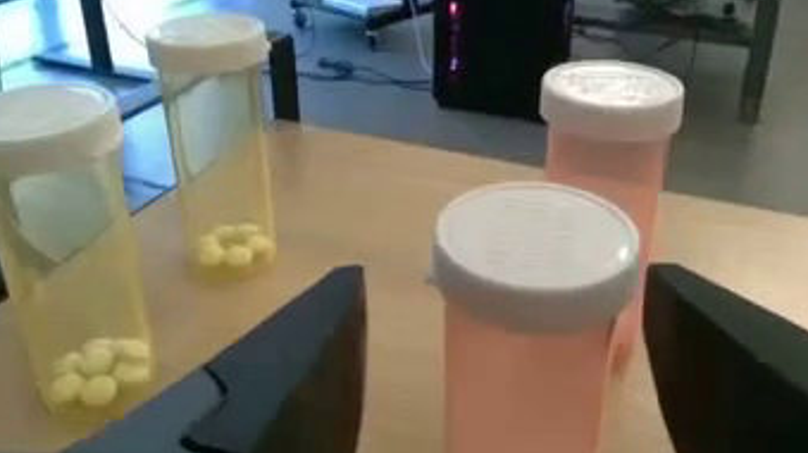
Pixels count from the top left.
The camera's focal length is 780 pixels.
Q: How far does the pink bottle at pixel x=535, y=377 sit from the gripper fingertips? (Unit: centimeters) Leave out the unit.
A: 1.5
